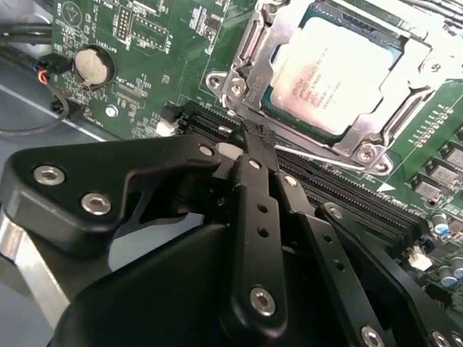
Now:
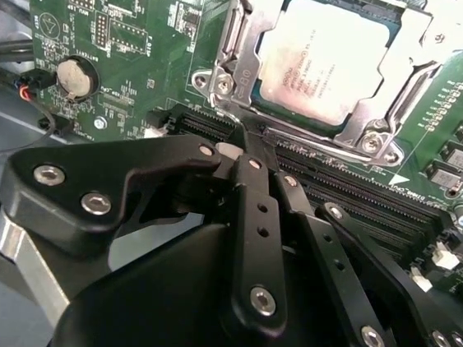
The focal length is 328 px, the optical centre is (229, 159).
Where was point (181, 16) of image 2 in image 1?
[203, 20]
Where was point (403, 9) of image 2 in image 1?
[407, 38]
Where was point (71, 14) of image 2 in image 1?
[95, 5]
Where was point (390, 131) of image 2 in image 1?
[383, 144]
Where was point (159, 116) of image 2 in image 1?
[174, 111]
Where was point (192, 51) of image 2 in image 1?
[209, 53]
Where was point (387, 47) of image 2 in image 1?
[390, 70]
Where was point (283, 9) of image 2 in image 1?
[300, 26]
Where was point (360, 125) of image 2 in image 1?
[358, 136]
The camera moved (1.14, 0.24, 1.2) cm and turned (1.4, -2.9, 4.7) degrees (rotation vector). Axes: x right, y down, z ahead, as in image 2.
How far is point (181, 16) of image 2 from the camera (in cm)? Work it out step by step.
In image 1: (203, 20)
Lens distortion: small
Corrected for the turn = (203, 20) rotated by (-1.4, 2.9, -4.7) degrees = (209, 32)
Disparity in x = 209 - 181 = 28 px
Pixels from centre = 209 - 229 = -20 px
Depth = (focal length * move right - pixels from centre * move ahead) / disparity = (328 * 1.14 - (-20) * 1.2) / 28 = (373.92 - (-24)) / 28 = 397.92 / 28 = 14.2 cm
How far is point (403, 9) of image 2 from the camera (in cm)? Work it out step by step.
In image 1: (407, 38)
Lens distortion: small
Corrected for the turn = (407, 38) rotated by (-1.4, 2.9, -4.7) degrees = (417, 29)
Disparity in y = 29 - 9 = 20 px
Pixels from centre = 29 - 159 = -130 px
Depth = (focal length * move down - pixels from centre * move ahead) / disparity = (328 * 0.24 - (-130) * 1.2) / 20 = (78.72 - (-156)) / 20 = 234.72 / 20 = 11.7 cm
